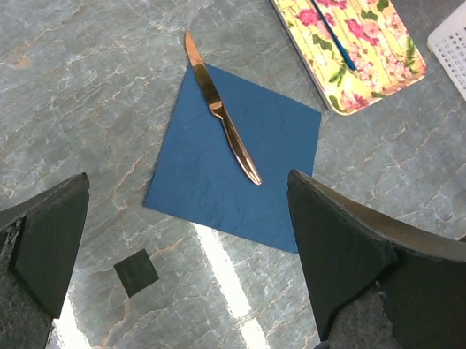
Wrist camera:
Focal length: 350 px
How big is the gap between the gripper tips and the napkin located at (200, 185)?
0.265 meters

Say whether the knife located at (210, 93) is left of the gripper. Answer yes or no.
no

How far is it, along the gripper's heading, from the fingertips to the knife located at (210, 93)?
0.244 meters

